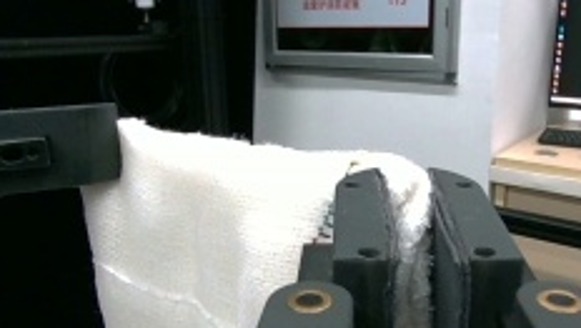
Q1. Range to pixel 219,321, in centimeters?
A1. 16.3 centimeters

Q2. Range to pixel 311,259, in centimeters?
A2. 9.1 centimeters

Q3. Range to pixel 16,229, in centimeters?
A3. 152.1 centimeters

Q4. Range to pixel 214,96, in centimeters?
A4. 149.7 centimeters

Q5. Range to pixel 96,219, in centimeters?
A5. 17.9 centimeters

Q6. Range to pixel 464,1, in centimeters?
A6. 125.6 centimeters

